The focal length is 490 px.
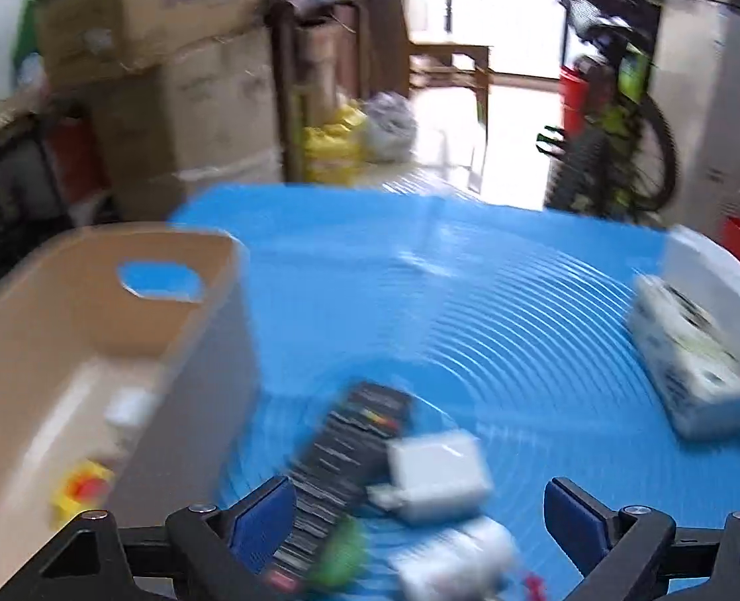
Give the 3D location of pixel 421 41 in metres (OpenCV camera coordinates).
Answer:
(0.170, -1.025, 1.744)

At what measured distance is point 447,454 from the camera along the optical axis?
10.81 inches

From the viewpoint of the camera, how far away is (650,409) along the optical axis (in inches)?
12.38

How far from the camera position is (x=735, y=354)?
0.896ft

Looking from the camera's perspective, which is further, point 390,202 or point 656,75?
point 656,75

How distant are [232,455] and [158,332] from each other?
0.130 metres

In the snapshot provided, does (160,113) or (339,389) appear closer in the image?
(339,389)

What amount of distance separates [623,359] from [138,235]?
389 millimetres

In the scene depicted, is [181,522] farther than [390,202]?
No

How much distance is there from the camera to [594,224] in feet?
1.729

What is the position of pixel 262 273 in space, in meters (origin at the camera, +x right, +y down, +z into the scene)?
(-0.107, -0.029, 0.485)

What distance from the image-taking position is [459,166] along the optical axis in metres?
1.793

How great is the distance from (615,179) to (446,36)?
1401mm

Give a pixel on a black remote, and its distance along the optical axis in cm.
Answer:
(345,463), 27.5 cm

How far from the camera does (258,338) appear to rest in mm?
409

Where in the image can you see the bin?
(192, 331)

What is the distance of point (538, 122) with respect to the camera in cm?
223.5

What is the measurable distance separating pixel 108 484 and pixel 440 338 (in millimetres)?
276

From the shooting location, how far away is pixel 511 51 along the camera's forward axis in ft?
9.008

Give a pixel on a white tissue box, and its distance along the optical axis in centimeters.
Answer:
[709,357], 28.1 centimeters
